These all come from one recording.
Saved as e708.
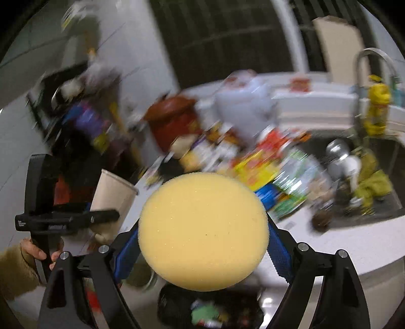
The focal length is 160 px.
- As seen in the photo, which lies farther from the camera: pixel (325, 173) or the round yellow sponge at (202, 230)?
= pixel (325, 173)
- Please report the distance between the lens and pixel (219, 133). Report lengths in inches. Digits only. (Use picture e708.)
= 17.6
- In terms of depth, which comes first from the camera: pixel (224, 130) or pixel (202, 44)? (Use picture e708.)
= pixel (224, 130)
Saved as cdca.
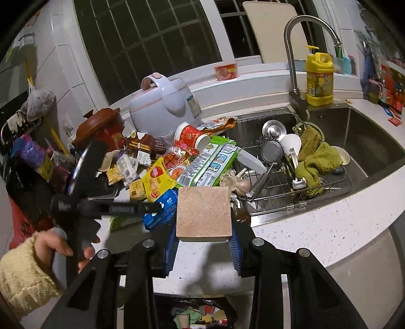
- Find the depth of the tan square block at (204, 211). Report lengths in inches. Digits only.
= 3.8
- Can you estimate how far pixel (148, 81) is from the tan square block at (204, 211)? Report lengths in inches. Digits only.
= 18.8
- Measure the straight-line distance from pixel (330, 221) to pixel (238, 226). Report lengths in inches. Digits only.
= 7.6
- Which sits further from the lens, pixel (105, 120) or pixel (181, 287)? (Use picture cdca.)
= pixel (105, 120)
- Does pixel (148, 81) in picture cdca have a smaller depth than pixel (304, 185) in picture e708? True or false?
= false
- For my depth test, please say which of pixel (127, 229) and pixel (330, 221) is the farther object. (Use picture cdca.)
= pixel (127, 229)
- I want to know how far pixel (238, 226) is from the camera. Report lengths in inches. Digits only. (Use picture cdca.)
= 3.7
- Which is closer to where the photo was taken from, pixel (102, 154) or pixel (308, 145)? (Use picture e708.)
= pixel (308, 145)
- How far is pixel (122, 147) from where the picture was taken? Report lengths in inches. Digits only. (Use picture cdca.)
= 18.9
